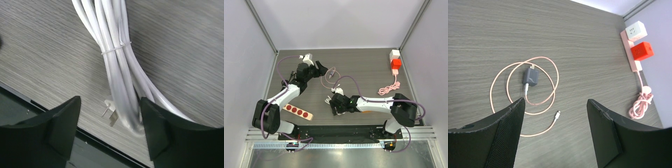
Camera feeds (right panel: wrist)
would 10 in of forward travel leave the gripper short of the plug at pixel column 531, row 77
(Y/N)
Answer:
N
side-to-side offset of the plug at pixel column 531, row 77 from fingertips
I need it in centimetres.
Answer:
Maybe 6.1 cm left.
